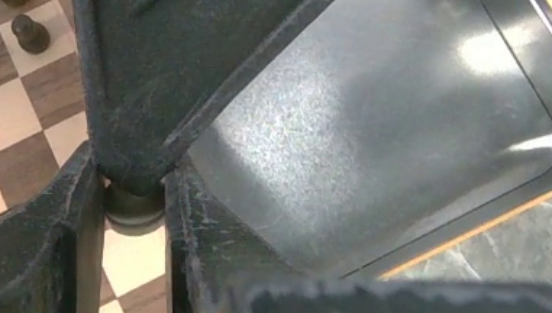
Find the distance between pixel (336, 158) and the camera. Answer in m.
0.332 m

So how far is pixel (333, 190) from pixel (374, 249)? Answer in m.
0.035 m

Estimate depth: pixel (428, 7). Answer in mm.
344 mm

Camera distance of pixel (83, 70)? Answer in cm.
11.1 cm

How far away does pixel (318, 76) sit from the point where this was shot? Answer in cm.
33.3 cm

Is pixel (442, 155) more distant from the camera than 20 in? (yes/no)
no

